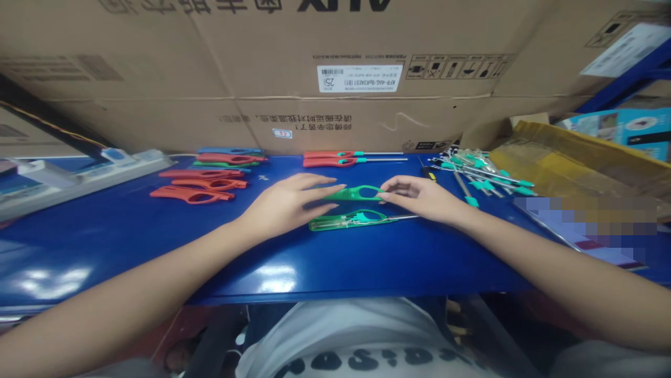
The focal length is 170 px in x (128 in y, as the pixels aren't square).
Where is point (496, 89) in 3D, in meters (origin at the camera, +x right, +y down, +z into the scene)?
(0.307, -0.258, 0.333)

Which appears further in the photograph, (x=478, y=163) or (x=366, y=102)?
(x=478, y=163)

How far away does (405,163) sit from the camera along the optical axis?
1.427 feet

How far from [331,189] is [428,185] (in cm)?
14.3

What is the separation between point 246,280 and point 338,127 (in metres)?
0.40

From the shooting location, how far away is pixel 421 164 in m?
0.42

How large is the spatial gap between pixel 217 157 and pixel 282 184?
27.3 centimetres

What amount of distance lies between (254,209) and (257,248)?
0.221 feet

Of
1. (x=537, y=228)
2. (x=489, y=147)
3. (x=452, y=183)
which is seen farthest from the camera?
(x=489, y=147)

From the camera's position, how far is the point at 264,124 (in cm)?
37.8

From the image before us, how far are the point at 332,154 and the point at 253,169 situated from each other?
0.644ft

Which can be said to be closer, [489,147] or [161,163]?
[161,163]

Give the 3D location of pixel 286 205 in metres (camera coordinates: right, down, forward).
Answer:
(-0.067, 0.028, 0.208)

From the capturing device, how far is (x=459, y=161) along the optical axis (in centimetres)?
41.7

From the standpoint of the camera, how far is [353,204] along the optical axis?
1.052 feet

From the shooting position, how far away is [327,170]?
0.41 m

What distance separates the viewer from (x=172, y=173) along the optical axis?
0.35 metres

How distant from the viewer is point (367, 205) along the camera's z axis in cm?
32.1

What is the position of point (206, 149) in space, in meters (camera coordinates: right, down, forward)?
(-0.331, -0.129, 0.415)

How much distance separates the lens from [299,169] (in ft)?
1.32

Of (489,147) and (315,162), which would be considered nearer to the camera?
(315,162)

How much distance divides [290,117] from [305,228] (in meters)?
0.31

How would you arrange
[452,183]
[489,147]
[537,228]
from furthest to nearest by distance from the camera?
1. [489,147]
2. [452,183]
3. [537,228]
